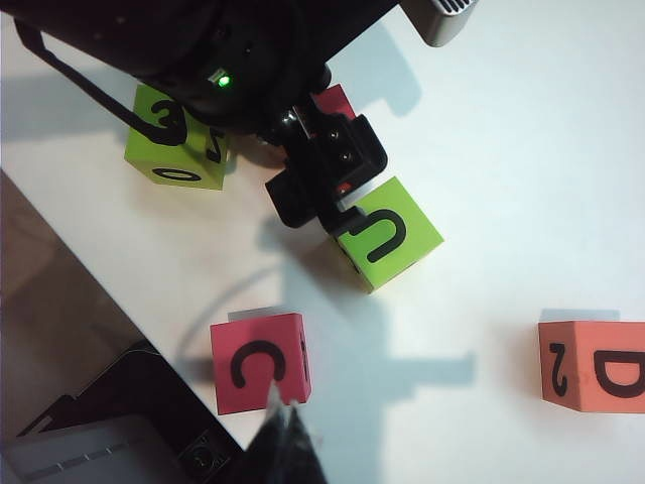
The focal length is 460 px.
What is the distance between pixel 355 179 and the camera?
0.202m

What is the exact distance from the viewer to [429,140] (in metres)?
0.339

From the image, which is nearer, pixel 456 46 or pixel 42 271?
pixel 456 46

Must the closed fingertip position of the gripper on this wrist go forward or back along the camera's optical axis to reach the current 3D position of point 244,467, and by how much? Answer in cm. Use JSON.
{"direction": "back", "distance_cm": 2.0}

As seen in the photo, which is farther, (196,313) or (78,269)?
(78,269)

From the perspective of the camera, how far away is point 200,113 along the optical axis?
19.5 cm

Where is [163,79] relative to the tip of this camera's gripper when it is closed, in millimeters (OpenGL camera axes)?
(-49, 94, -67)

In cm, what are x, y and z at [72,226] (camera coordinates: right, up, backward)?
(-18.6, 1.0, -33.4)

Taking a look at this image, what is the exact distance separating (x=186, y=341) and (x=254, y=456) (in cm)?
25.3

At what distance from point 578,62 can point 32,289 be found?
46.89 inches

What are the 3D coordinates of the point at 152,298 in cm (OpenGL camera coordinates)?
(-12.3, -4.1, -32.3)

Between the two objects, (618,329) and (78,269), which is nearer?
(618,329)

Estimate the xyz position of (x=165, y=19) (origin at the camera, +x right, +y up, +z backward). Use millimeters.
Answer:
(-49, 66, -139)

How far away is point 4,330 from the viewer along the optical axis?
1.081 metres

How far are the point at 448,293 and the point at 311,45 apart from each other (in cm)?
19.4

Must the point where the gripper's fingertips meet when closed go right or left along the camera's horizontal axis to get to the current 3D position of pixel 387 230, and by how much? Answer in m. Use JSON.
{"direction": "right", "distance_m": 0.045}

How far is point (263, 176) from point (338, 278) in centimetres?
9.3

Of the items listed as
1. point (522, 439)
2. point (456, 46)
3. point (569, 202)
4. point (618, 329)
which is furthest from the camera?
point (456, 46)

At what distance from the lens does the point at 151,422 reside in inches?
35.74

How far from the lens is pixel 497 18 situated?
0.356 metres

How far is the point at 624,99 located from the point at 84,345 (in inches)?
44.48

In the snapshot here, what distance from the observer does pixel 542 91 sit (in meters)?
0.344

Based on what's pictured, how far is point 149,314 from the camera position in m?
0.321

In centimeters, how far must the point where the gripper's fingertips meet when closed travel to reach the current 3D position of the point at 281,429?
0.9

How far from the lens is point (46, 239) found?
1115mm

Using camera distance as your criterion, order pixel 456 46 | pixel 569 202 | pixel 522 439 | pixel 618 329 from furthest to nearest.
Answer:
1. pixel 456 46
2. pixel 569 202
3. pixel 522 439
4. pixel 618 329

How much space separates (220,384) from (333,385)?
81 mm
